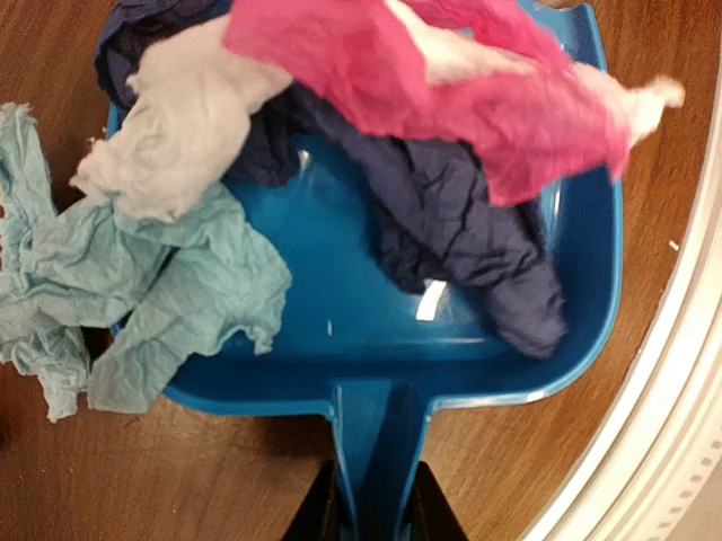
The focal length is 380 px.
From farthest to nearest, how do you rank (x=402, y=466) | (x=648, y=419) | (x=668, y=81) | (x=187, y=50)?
1. (x=648, y=419)
2. (x=668, y=81)
3. (x=402, y=466)
4. (x=187, y=50)

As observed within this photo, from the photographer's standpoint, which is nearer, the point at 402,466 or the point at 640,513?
the point at 402,466

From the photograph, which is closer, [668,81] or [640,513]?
[668,81]

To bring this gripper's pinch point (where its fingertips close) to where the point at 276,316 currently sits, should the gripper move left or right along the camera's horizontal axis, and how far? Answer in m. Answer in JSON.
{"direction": "left", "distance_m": 0.022}

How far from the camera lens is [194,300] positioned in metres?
0.069

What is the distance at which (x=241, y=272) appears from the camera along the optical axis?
75mm

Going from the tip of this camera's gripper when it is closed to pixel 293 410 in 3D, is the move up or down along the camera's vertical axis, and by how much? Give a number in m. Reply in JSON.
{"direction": "up", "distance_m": 0.029}

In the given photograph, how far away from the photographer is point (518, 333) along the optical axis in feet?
0.270

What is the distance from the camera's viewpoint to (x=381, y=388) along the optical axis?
7.9 cm

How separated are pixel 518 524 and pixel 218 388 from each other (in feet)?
0.409

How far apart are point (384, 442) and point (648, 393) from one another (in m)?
0.115

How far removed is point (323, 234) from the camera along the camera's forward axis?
0.288 feet

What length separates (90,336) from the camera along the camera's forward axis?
8.4cm

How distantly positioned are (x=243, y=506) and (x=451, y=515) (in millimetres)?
73

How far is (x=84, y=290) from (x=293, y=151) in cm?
5.4

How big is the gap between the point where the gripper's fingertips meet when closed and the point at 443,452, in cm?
2.5

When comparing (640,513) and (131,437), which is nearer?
(131,437)

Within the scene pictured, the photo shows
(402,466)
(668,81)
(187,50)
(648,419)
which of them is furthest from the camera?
(648,419)

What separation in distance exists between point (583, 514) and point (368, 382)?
0.131 metres

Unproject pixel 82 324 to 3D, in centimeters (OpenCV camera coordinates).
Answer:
(-5.8, 0.9, 6.1)

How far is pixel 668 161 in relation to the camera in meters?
0.102

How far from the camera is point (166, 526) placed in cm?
9.9

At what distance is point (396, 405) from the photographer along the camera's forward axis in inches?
3.08

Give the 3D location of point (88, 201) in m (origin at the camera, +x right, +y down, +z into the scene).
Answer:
(-0.052, -0.015, 0.056)

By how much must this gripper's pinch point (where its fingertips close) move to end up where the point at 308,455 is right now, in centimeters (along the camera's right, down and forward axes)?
(-1.9, -0.3, 0.7)

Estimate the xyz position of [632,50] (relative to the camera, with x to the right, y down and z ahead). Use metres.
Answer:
(0.091, -0.080, 0.093)

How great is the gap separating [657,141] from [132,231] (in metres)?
0.155
